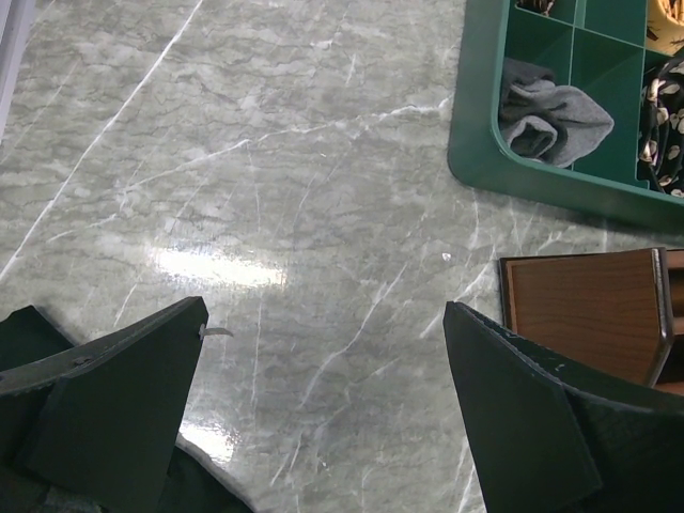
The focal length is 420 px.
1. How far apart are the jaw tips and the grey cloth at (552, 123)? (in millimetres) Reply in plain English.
The gap between the jaw tips and the grey cloth at (552, 123) is about 217 mm.
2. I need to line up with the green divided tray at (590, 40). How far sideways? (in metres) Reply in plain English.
The left/right displacement of the green divided tray at (590, 40) relative to the tool tip is 0.186 m right.
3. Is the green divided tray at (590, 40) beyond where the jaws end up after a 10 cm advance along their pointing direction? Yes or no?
yes
